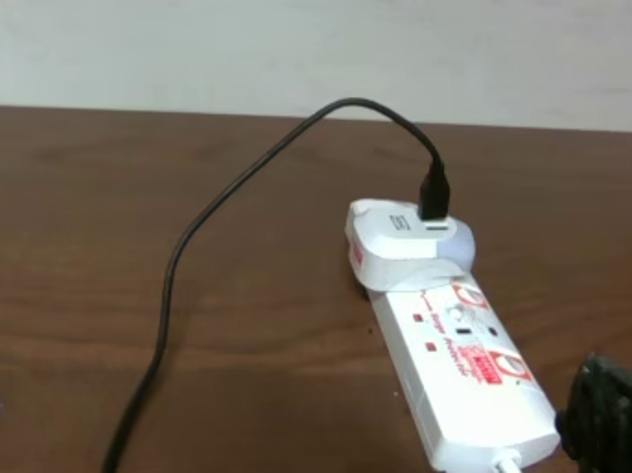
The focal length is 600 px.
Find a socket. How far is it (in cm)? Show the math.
Position in the image: (463, 378)
Edge pixels: (405, 394), (518, 353)
Span in pixels = sqrt((518 - 405)**2 + (394 - 353)**2) = 120 px
Physical span ~ 6.5 cm
Distance from the camera = focal length * physical span / span in pixels = 600 * 6.5 / 120 = 32.5 cm
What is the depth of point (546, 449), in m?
0.279
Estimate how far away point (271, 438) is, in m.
0.293
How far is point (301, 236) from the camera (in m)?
0.445
